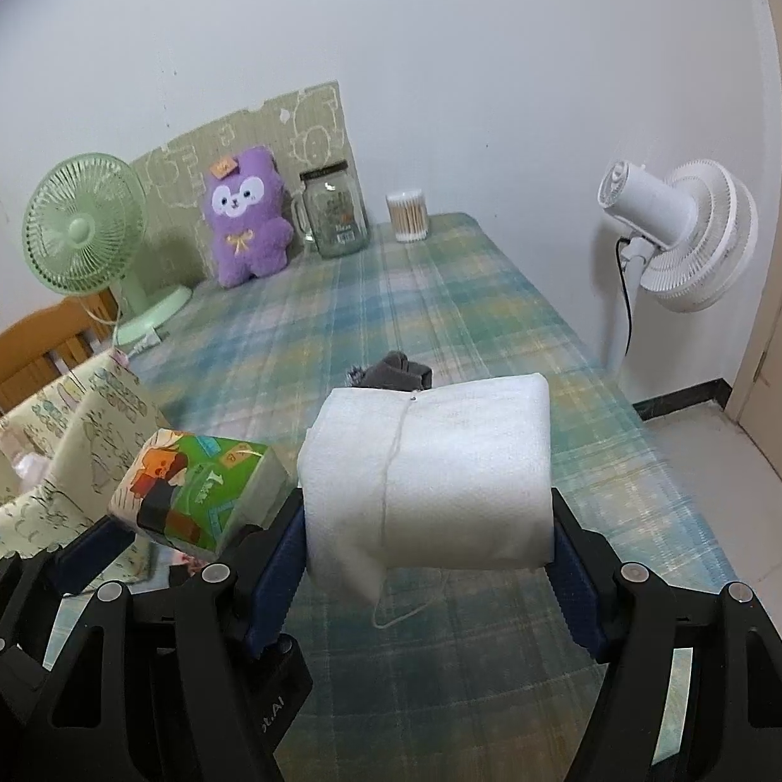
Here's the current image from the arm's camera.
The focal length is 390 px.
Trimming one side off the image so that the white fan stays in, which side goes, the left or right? left
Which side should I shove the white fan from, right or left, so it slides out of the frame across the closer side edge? left
